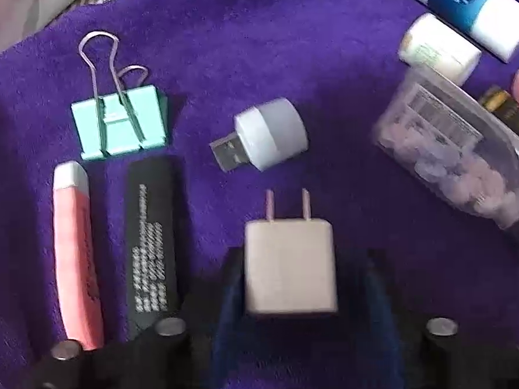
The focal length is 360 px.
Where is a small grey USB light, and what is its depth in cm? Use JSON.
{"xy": [262, 134], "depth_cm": 12.8}
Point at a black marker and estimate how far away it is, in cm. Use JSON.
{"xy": [151, 242], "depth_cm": 11.7}
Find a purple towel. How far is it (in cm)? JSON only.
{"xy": [312, 44], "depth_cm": 18.1}
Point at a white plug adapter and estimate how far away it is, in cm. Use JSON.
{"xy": [290, 268], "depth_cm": 10.3}
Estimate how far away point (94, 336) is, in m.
0.100
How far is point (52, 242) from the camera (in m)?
0.123
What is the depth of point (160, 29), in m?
0.167
